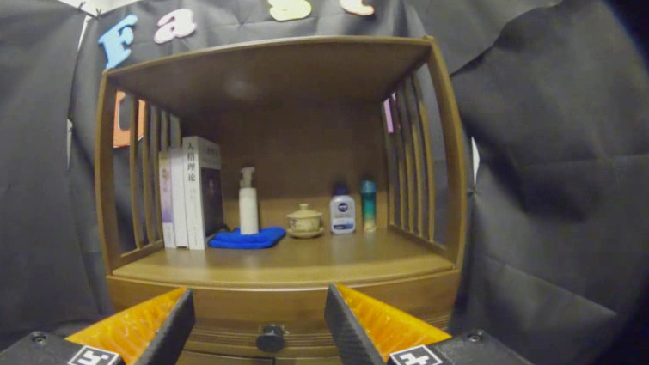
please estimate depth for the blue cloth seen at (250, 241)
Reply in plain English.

Estimated at 54.3 centimeters.

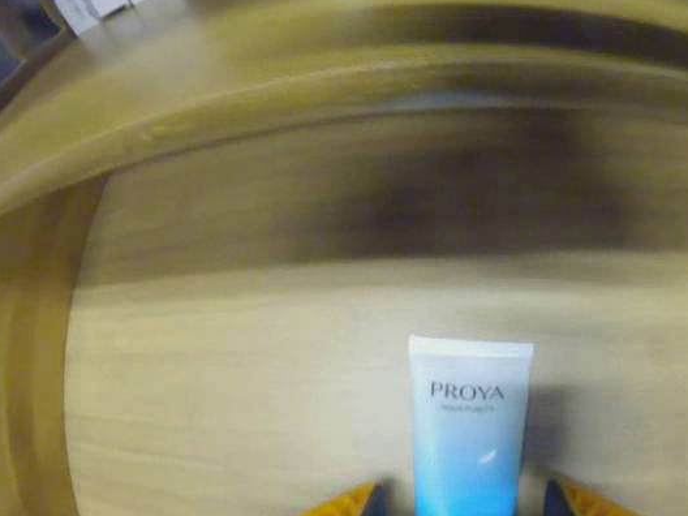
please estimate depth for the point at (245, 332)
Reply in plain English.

Estimated at 19.3 centimeters.

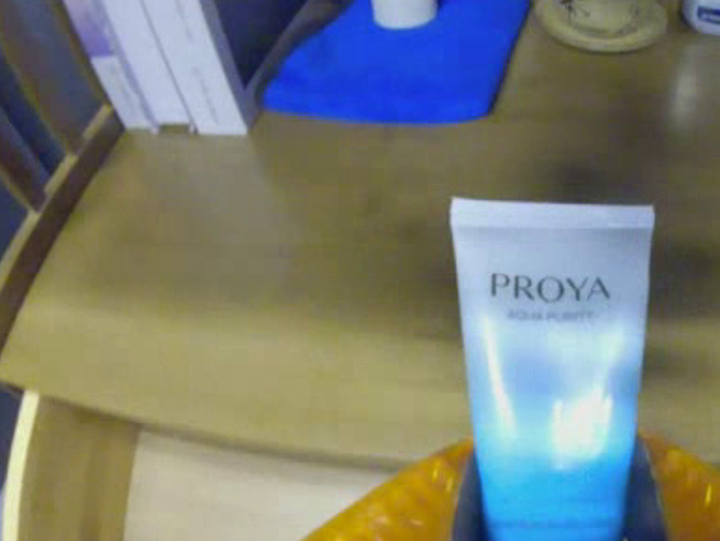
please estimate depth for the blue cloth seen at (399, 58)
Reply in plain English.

Estimated at 33.9 centimeters.

